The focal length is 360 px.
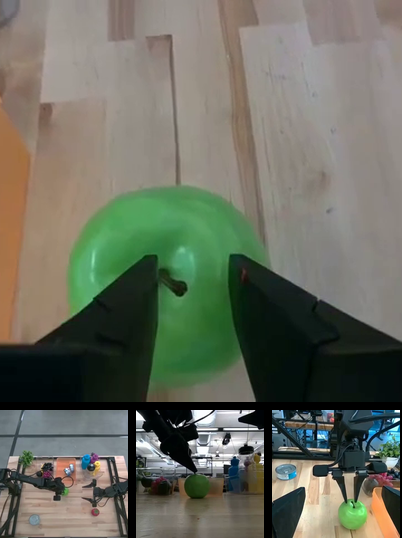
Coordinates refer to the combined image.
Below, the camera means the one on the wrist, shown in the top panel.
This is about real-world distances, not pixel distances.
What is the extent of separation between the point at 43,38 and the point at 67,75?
1.54 inches

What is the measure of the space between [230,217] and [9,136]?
127 mm

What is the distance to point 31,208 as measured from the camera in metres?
0.200

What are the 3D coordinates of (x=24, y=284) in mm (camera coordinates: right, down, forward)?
(-95, 45, 185)

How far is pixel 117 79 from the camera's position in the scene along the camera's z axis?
0.751 feet

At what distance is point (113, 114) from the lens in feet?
0.722

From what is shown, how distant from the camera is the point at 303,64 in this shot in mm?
231

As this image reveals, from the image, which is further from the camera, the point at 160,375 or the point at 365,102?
the point at 365,102

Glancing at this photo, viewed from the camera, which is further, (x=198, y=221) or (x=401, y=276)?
(x=401, y=276)

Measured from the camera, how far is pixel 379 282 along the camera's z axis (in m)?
0.187

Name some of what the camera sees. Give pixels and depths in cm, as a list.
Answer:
- green apple (187,238): 12.1 cm

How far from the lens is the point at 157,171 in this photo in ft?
0.680

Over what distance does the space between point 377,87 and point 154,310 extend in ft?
0.664

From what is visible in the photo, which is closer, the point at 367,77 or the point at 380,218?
the point at 380,218

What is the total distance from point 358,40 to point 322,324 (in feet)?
0.729

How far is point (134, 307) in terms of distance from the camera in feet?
0.229

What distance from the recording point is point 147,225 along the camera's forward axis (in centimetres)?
12.2

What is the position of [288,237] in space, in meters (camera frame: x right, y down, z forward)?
(0.045, 0.019, 0.194)
